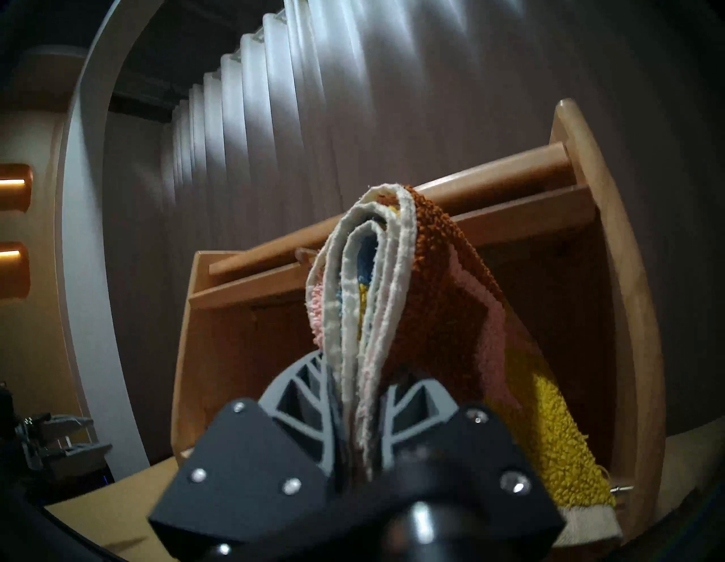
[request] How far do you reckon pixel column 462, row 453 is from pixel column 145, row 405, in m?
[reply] I get 2.75 m.
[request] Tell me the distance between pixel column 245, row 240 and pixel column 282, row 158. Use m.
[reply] Roughly 0.52 m in a straight line.
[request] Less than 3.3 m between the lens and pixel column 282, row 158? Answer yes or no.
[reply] Yes
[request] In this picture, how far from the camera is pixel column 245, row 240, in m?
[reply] Close to 1.58 m.
